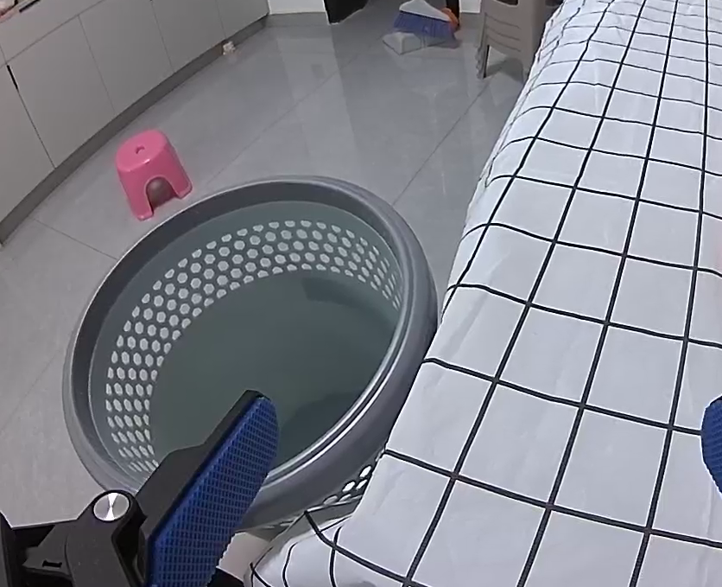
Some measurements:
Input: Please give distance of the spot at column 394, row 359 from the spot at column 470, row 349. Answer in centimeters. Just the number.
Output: 4.8
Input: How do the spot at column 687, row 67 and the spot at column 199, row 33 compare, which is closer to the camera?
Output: spot at column 687, row 67
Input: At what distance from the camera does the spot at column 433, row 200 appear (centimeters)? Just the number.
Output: 151.8
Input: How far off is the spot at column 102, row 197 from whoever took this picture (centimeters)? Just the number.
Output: 200.6
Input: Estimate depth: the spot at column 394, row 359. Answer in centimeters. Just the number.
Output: 27.3
